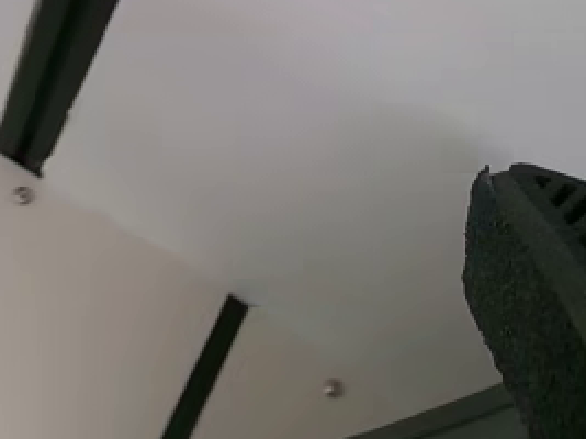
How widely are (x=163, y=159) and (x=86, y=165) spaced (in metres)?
0.066

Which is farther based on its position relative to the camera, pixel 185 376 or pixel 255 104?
pixel 185 376

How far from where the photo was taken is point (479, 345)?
0.567 meters

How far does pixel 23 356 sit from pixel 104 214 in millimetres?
114

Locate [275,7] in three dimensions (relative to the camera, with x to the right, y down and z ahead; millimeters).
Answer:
(-8, -101, 404)

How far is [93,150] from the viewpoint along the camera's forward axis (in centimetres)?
54.7

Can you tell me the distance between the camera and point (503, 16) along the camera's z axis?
14.46 inches

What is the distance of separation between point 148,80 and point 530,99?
205mm

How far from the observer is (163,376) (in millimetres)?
576

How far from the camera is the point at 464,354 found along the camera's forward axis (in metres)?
0.580

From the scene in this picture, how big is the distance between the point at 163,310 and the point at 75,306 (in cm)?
6.1

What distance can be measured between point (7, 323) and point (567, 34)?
1.232 ft

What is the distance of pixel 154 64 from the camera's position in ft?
1.521

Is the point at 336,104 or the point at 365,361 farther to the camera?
the point at 365,361

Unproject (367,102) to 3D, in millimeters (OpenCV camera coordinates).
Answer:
(37, -59, 432)

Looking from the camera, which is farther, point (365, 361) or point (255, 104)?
point (365, 361)

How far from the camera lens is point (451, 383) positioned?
611mm

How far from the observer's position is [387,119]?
43.7 cm

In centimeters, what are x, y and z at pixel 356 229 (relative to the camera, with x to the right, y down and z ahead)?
(3.7, 0.5, 51.6)

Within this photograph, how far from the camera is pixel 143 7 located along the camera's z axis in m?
0.433

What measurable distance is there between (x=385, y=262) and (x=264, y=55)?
0.162 m
